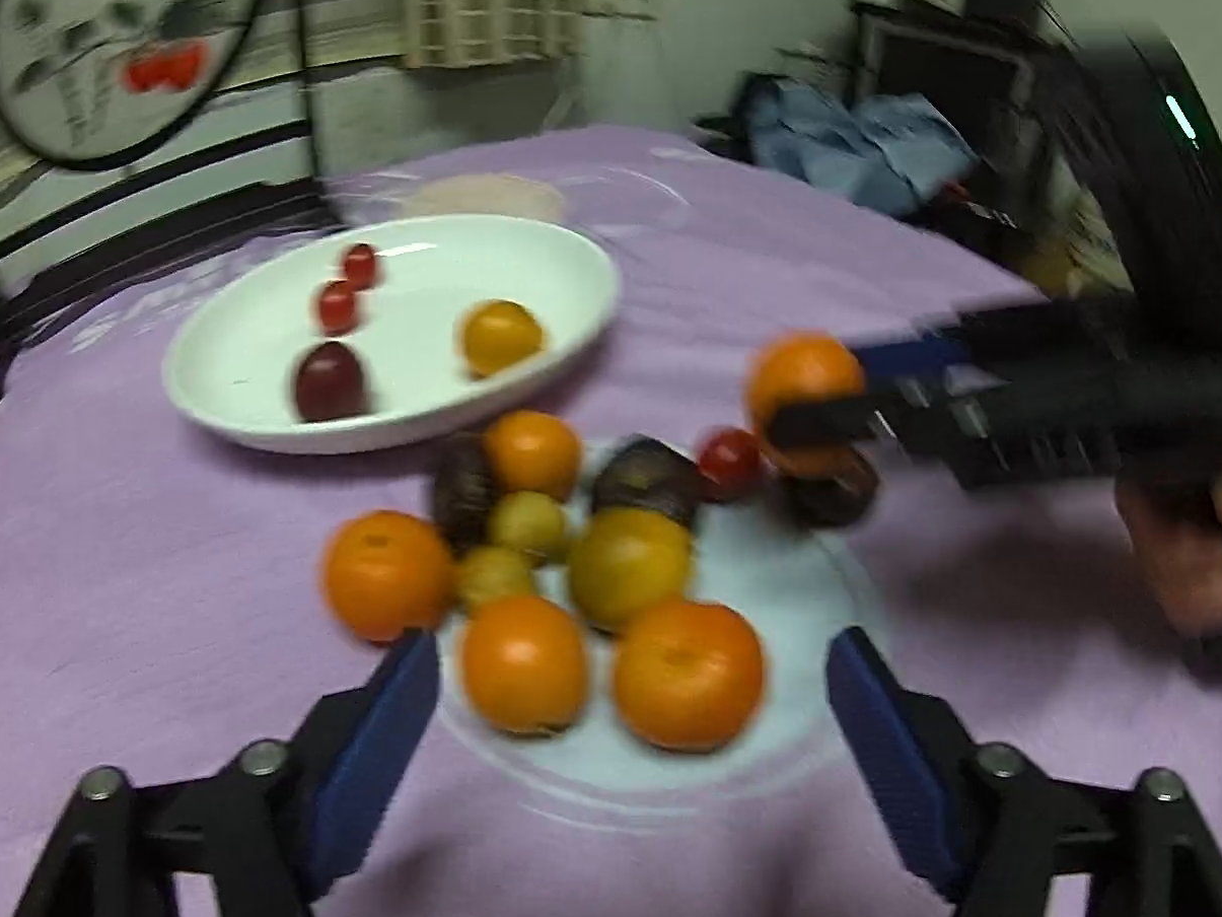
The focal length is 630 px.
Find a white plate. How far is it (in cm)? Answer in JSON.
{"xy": [233, 357], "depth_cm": 30.1}
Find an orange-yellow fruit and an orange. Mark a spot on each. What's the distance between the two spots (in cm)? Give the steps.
Orange-yellow fruit: at (526, 668), depth: about 15.4 cm
Orange: at (690, 668), depth: about 15.2 cm
Offset across the image: about 4.2 cm
Depth offset = 15.4 - 15.2 = 0.2 cm
Distance = sqrt(offset across the image^2 + depth offset^2) = sqrt(4.2^2 + 0.2^2) = 4.2 cm
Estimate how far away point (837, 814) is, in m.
0.15
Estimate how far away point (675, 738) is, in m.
0.15
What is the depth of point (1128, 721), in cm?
15.5
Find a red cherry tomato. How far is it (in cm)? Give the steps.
Pixel: (729, 459)
Edge pixels: (721, 429), (739, 499)
Span in pixels = sqrt((739 - 721)^2 + (499 - 429)^2) = 72 px
Physical span: about 2.8 cm
Distance = focal length * physical span / span in pixels = 630 * 2.8 / 72 = 24.5 cm
